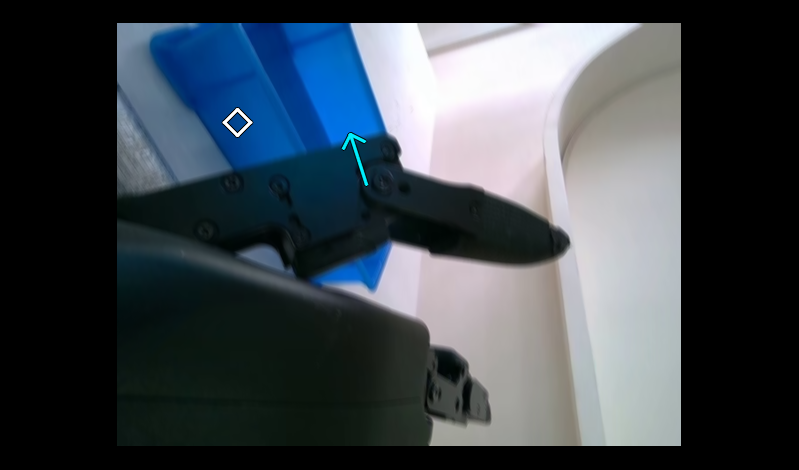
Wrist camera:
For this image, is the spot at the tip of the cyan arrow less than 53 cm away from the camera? Yes.
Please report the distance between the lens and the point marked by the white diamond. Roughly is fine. 22 cm.
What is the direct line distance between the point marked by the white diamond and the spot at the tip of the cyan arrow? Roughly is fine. 14 cm.
